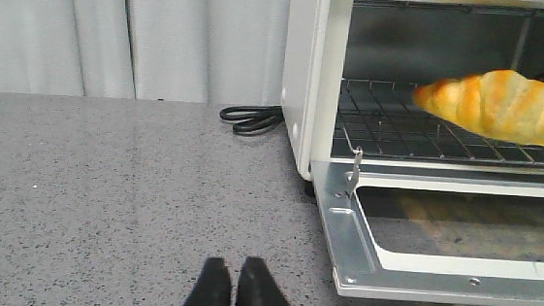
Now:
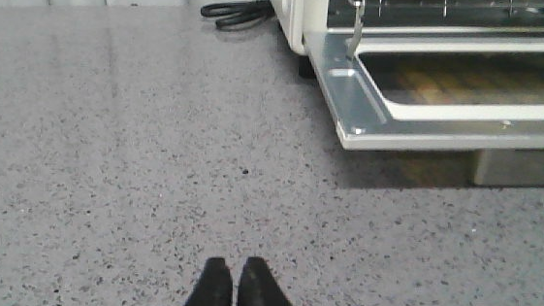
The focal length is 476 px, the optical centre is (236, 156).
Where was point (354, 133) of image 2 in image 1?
[347, 282]
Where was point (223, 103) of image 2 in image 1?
[236, 220]
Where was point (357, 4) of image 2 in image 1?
[356, 151]
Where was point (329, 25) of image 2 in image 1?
[332, 156]
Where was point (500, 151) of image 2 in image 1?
[470, 305]
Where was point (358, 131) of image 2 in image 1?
[350, 280]
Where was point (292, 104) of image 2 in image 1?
[297, 226]
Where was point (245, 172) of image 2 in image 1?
hidden
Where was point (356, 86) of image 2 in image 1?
[352, 227]
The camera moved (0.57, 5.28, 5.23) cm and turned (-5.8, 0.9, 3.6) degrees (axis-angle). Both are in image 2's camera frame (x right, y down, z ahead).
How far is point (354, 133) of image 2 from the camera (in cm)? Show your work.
Match in image 1: (347, 282)
Lens distortion: small
With the camera's turn undone = (347, 282) rotated by (5.8, -0.9, -3.6) degrees = (343, 225)
Shift in y = 225 - 133 = 92 px
Pixels from centre = 225 - 156 = 69 px
Depth = (focal length * move down - pixels from centre * move ahead) / shift = (476 * 5.28 - 69 * 5.23) / 92 = (2513.28 - 360.87) / 92 = 2152.41 / 92 = 23.4 cm
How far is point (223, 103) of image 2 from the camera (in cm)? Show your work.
Match in image 1: (236, 220)
Lens distortion: small
With the camera's turn undone = (236, 220) rotated by (5.8, -0.9, -3.6) degrees = (231, 172)
Shift in y = 172 - 103 = 69 px
Pixels from centre = 172 - 156 = 16 px
Depth = (focal length * move down - pixels from centre * move ahead) / shift = (476 * 5.28 - 16 * 5.23) / 69 = (2513.28 - 83.68) / 69 = 2429.6 / 69 = 35.2 cm
